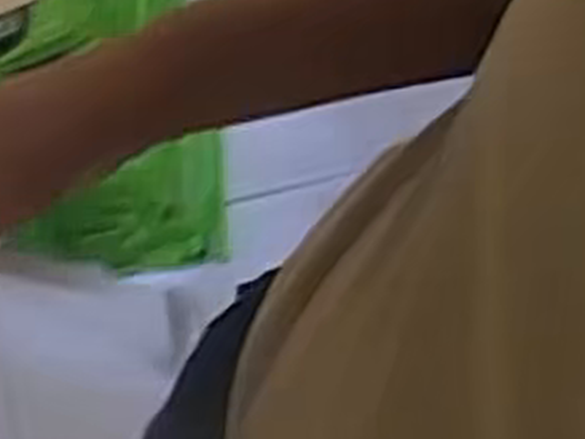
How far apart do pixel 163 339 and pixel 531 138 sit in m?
1.187

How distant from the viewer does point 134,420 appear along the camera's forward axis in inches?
58.38

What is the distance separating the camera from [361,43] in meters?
0.489

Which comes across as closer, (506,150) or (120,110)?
(506,150)

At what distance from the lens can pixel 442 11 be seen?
1.606 ft

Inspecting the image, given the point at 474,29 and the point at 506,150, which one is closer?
the point at 506,150

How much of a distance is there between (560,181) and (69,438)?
3.994ft

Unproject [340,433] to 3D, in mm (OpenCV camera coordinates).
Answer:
(17, 76, 456)

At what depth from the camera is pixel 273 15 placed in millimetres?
478

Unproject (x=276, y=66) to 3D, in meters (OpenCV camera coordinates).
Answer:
(-0.006, -0.058, 0.486)

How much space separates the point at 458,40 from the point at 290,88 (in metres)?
0.066

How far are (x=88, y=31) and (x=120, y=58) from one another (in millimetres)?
456

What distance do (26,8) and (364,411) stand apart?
0.553 m

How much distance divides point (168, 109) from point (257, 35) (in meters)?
0.043

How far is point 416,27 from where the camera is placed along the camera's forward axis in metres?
0.490

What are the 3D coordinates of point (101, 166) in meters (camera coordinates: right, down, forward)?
(-0.073, -0.020, 0.480)

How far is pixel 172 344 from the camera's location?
1.493m

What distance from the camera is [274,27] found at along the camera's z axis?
0.479 m

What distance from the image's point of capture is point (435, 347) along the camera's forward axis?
1.330 ft

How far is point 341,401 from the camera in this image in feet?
1.496
